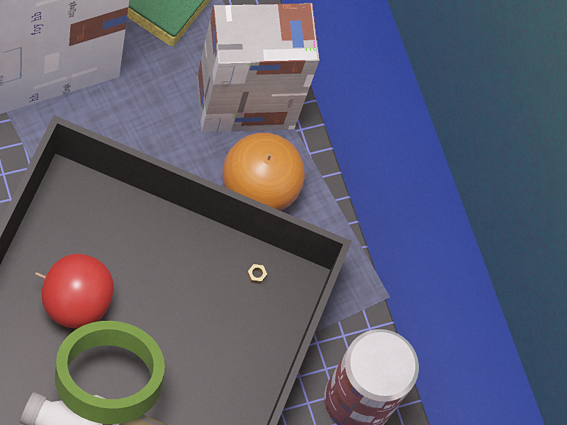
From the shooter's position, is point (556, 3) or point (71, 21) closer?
point (71, 21)

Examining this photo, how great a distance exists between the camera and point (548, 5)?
2.017 meters

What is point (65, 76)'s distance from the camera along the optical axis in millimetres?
1710

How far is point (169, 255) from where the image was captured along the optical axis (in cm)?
170.1

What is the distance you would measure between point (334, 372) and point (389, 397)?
88 millimetres

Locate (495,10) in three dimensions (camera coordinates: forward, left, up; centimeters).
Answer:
(217.1, -25.7, 24.6)

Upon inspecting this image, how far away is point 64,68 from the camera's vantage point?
1.693 meters

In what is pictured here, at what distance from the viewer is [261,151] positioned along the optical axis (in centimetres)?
167.8

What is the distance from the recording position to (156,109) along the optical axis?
1.757 meters

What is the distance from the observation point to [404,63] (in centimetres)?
251.6

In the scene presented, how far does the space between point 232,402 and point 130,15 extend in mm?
405

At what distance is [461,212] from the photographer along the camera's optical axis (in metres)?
2.445

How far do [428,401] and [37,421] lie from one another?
86.4 centimetres

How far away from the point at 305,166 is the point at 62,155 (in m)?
0.237

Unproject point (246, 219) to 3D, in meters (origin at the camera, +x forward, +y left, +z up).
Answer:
(1.687, 0.035, -0.006)

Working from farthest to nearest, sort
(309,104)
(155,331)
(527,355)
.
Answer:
1. (527,355)
2. (309,104)
3. (155,331)

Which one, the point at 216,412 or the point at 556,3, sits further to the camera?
the point at 556,3
